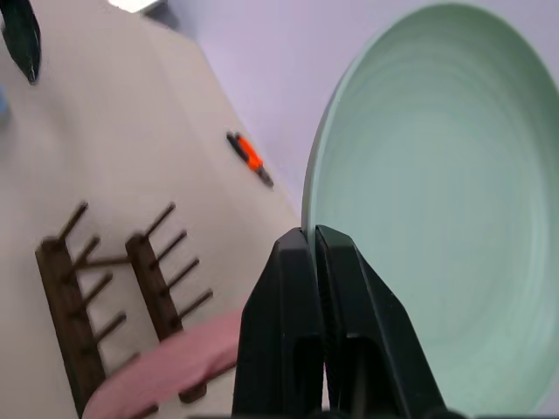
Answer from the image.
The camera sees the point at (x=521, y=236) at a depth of 0.18 m.
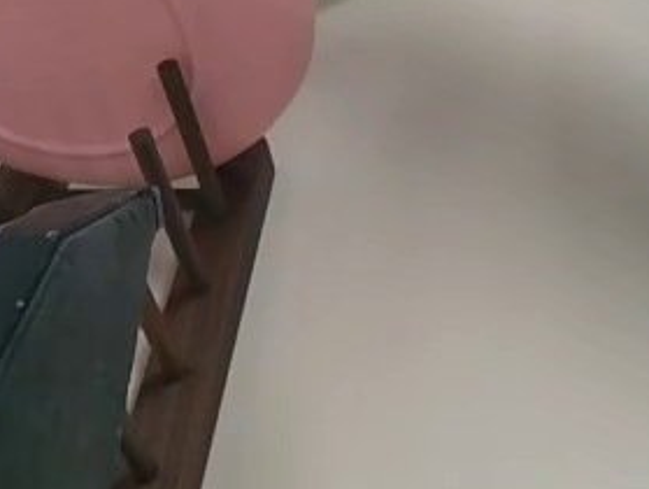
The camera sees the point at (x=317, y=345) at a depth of 0.33 m.
